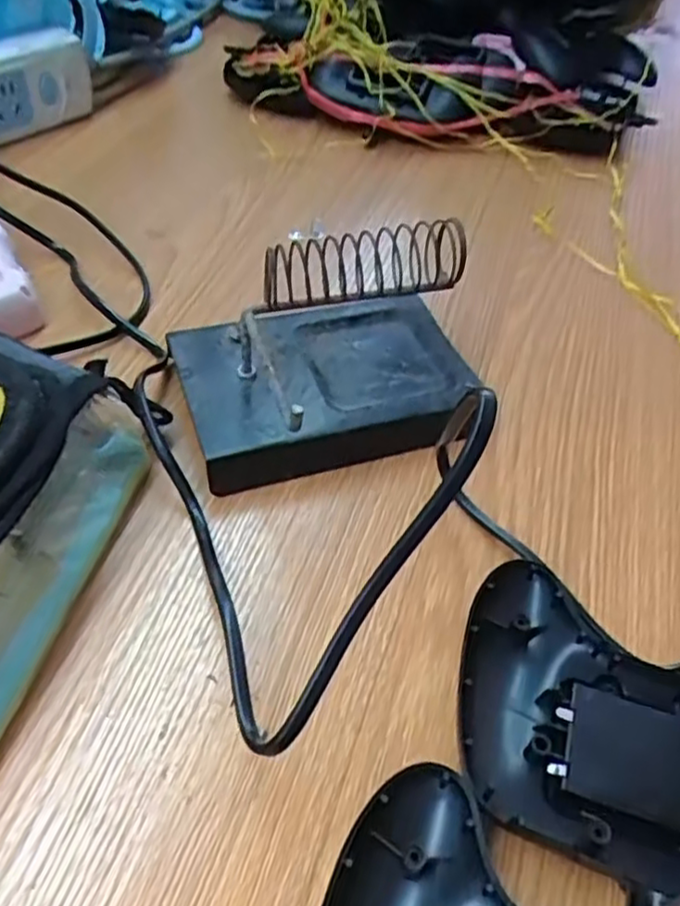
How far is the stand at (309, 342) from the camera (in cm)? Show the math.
Edge pixels: (165, 338), (465, 265)
Actual span ~ 13.6 cm
Apparent span = sqrt((465 - 165)**2 + (338 - 265)**2) = 309 px
Focal length ~ 700 px
Depth = focal length * actual span / apparent span = 700 * 13.6 / 309 = 30.8 cm
